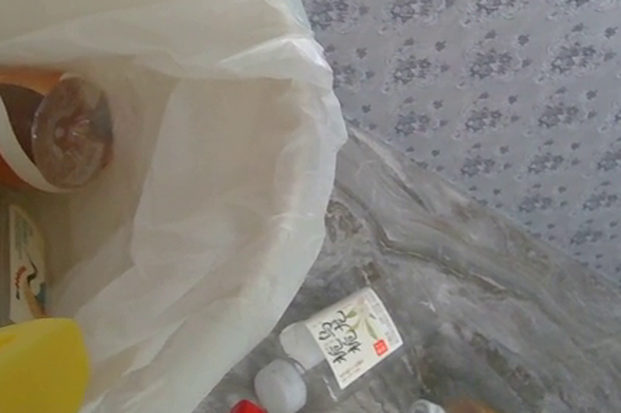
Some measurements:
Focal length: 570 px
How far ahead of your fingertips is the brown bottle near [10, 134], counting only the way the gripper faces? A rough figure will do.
roughly 152mm
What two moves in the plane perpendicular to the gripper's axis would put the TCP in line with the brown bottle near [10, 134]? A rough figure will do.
left 155mm / down 32mm
